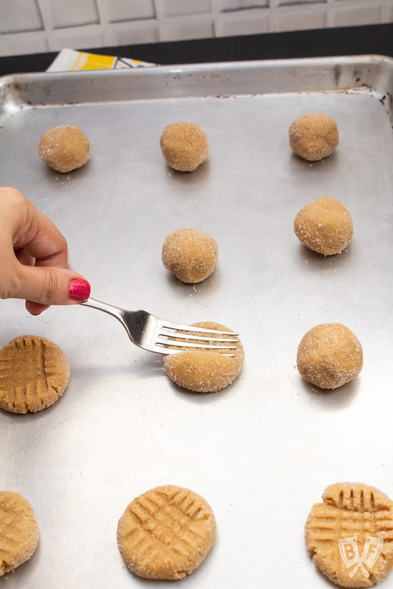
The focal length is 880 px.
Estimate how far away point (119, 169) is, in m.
0.619
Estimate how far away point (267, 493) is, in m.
0.467
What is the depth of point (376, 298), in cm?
53.2
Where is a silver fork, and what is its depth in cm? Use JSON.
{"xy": [164, 331], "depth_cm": 51.5}
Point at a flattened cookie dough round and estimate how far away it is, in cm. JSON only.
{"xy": [166, 533], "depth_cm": 44.8}
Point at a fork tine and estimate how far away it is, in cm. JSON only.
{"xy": [194, 328], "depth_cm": 51.2}
